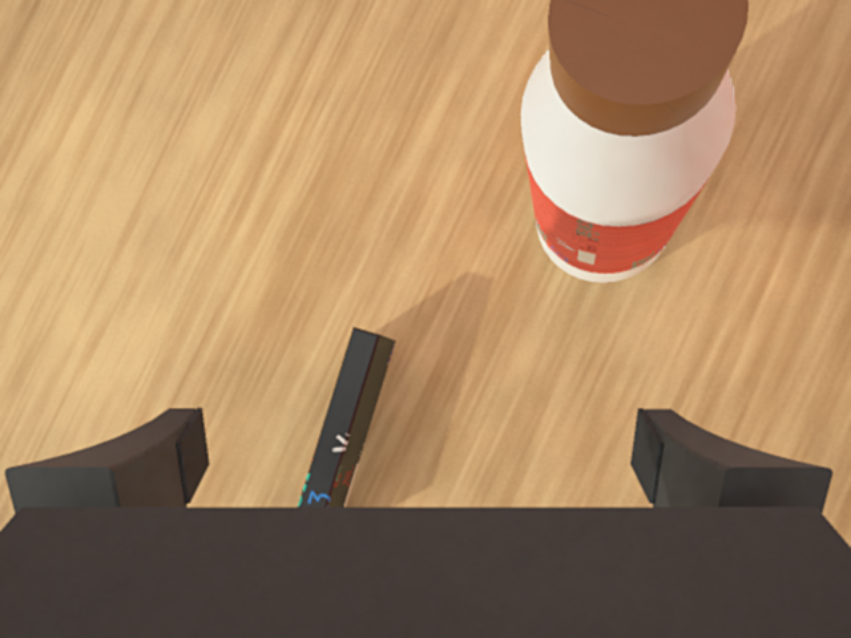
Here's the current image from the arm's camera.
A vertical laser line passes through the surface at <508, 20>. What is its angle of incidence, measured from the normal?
~0°
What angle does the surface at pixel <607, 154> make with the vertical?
~20°
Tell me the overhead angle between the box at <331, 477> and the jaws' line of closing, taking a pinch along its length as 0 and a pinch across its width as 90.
~73°
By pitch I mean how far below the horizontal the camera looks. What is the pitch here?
~77°
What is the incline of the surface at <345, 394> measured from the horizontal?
~0°
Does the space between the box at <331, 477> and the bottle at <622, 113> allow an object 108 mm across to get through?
no
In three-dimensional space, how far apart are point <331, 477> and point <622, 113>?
~141 mm
